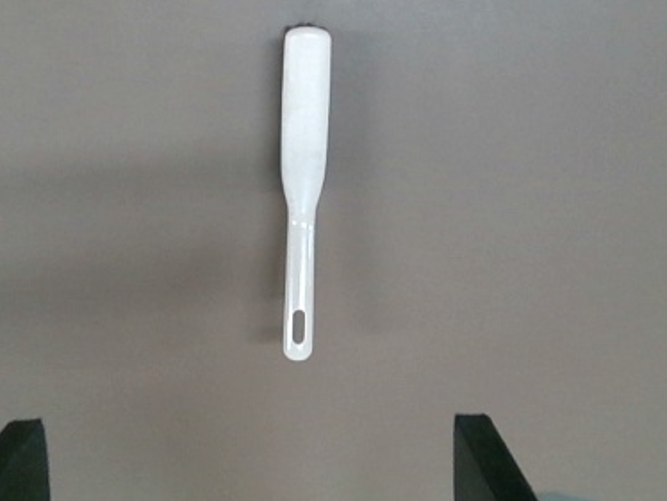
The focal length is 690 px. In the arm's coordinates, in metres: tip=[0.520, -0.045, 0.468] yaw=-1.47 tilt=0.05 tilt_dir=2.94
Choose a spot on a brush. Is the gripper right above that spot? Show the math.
Brush: at (304, 166)
Spot straight below the gripper: (286, 165)
Offset right in the picture ≈ 0.015 m
Offset up in the picture ≈ -0.001 m
Picture right, in the arm's axes = (cos(yaw), sin(yaw)) = (cos(-1.47), sin(-1.47)) = (0.101, -0.995)
Picture up, in the arm's axes = (-sin(yaw), cos(yaw)) = (0.995, 0.101)
Move = offset right × picture right + offset up × picture up = 0.015 × (0.101, -0.995) + (-0.001) × (0.995, 0.101) = (0.001, -0.015) m
Goal = tip + move = (0.520, -0.045) + (0.001, -0.015) = (0.521, -0.060) m
Distance to move = √(0.001² + (-0.015)²) = 0.015 m
Lined up (within 0.02 m)? 0.015 < 0.02, so yes
